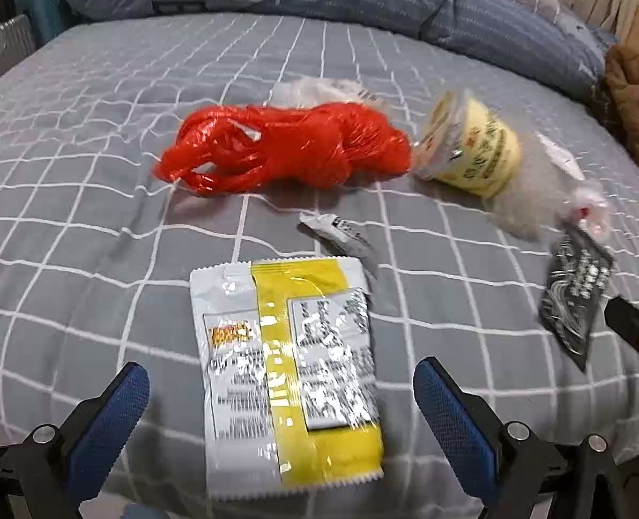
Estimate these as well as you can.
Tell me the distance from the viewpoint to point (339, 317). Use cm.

15.7 cm

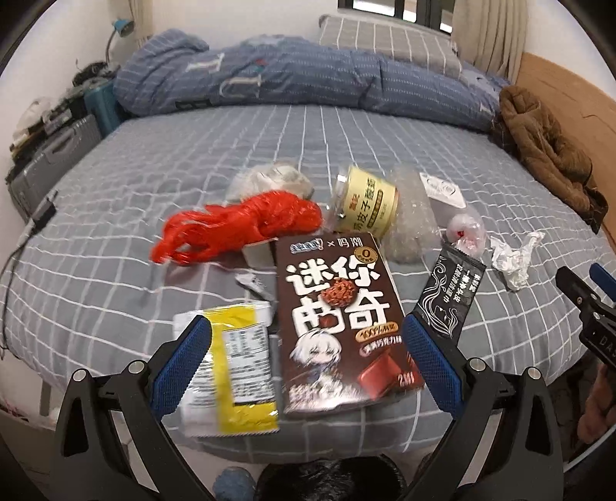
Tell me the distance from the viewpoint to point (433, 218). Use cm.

23.0 cm

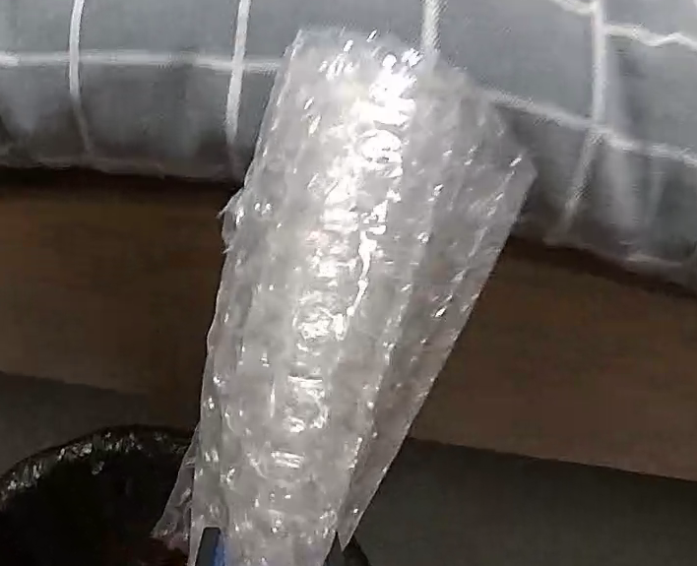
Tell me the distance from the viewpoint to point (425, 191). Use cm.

11.9 cm

